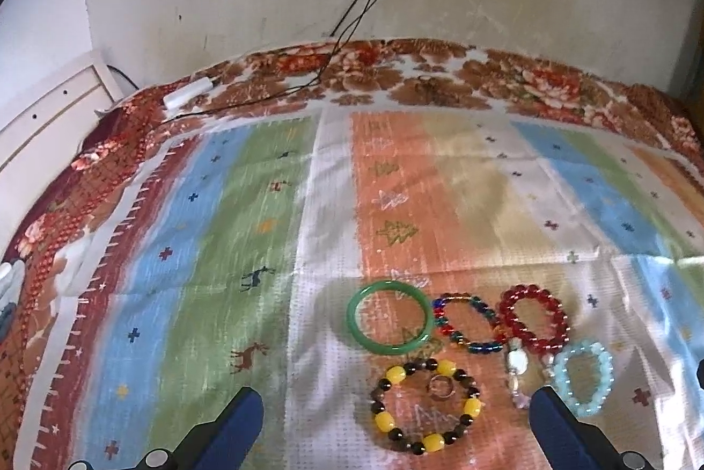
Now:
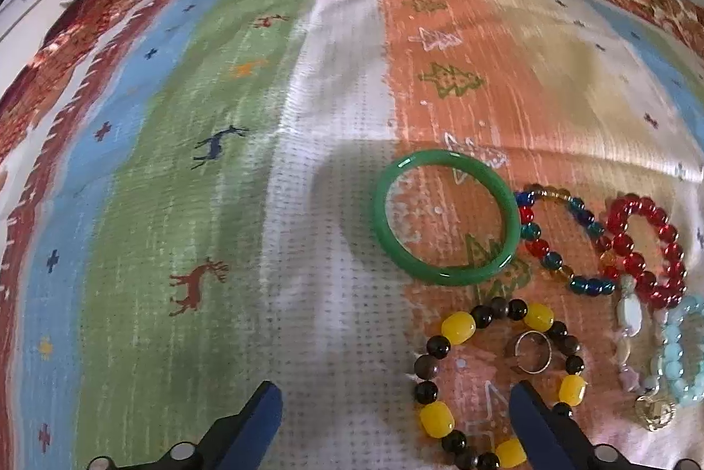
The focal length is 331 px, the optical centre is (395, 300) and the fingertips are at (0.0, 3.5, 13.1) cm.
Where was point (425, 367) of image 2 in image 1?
[377, 395]
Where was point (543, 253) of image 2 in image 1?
[450, 333]
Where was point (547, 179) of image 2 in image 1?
[456, 288]
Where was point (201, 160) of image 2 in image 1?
[247, 287]
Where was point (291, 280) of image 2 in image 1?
[304, 354]
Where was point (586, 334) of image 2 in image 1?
[483, 376]
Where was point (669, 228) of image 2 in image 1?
[554, 301]
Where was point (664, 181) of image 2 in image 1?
[555, 268]
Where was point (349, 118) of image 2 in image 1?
[334, 264]
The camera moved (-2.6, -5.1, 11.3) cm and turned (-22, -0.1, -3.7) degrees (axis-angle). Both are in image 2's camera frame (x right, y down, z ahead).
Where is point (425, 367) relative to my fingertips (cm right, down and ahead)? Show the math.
Match in image 1: (377, 395)
Lens distortion: small
With the camera's turn undone = (377, 395) rotated by (22, 0.1, 3.7) degrees = (376, 264)
Parallax in y = 264 - 367 = -103 px
Pixels from centre = 264 - 300 = -36 px
Depth = (focal length * move down - pixels from centre * move ahead) / parallax = (331 * (-5.1) - (-36) * 11.3) / (-103) = (-1688.1 - (-406.8)) / (-103) = -1281.3 / (-103) = 12.4 cm
Right of the camera = (x - centre x) * depth / focal length = (425 - 395) * 12.4 / 331 = 1.1 cm
Down from the camera = (y - centre y) * depth / focal length = (367 - 300) * 12.4 / 331 = 2.5 cm
Offset = (right, down, depth) - fingertips = (1.1, 2.5, 12.4) - (0.0, 3.5, 13.1) = (1.1, -1.0, -0.7) cm
Would closing now pinch that exact spot? maybe
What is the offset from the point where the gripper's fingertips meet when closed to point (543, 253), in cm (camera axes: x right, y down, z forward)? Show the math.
Match in image 1: (450, 333)
Lens distortion: too large to triangulate
Depth by eye ~ 15.2 cm
Right of the camera ~ 7.4 cm
Down from the camera ~ -2.3 cm
Offset = (right, down, depth) - fingertips = (7.4, -2.3, 15.2) - (0.0, 3.5, 13.1) = (7.4, -5.8, 2.1) cm
Would closing now pinch that exact spot? no
